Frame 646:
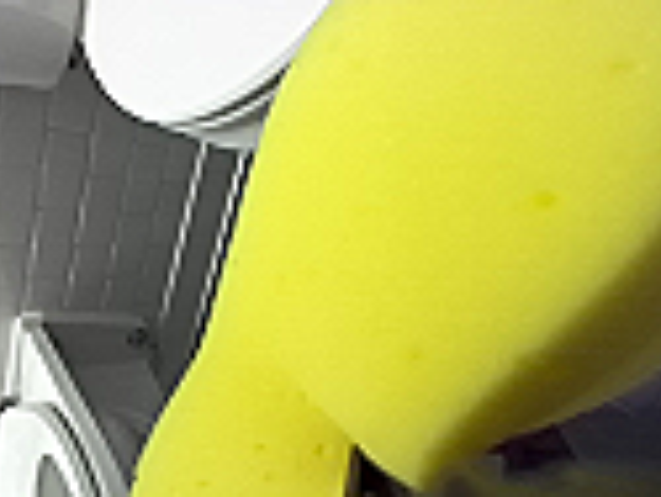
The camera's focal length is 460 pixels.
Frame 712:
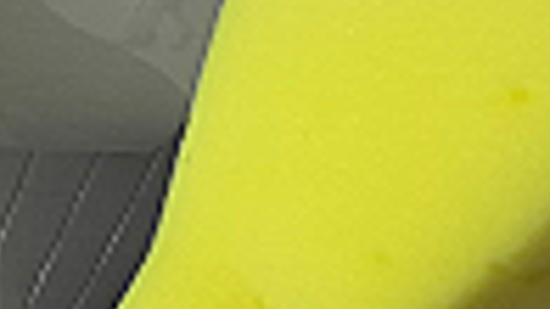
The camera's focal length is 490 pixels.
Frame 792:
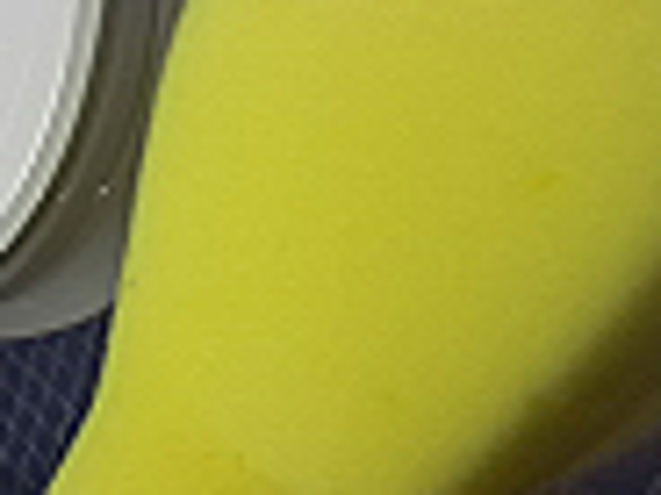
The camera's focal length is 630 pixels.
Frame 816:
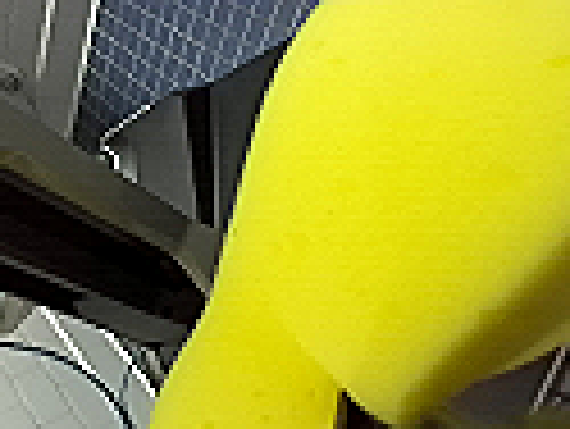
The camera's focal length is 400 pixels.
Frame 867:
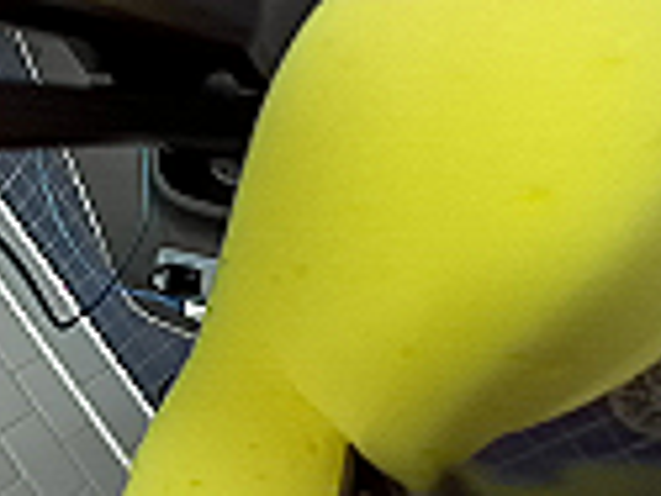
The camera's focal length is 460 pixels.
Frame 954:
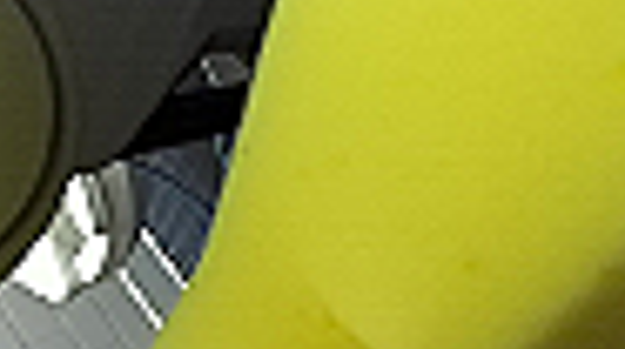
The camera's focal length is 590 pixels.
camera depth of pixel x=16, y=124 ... 18.4 cm
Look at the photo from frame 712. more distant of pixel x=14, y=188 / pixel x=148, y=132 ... Pixel x=14, y=188
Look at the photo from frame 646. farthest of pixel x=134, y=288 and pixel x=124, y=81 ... Pixel x=134, y=288
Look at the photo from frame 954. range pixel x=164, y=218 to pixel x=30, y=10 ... 109.3 cm
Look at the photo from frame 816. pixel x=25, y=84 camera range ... 108.2 cm
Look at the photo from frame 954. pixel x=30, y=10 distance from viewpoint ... 18.2 cm
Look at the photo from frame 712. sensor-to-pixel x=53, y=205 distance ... 66.4 cm
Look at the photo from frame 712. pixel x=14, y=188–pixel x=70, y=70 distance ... 32.7 cm
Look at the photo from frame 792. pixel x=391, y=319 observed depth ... 8.0 cm
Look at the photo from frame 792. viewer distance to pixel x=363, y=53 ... 7.9 cm
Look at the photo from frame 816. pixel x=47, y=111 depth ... 117.5 cm
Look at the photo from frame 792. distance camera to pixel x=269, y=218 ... 8.7 cm
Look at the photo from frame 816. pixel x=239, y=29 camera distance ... 80.5 cm
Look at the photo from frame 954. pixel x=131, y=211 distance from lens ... 74.9 cm
